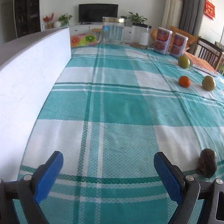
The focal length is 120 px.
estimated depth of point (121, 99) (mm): 208
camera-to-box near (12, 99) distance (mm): 98
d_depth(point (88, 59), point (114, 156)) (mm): 190
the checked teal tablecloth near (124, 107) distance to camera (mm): 194
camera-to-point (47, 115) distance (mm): 169
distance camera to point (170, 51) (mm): 473
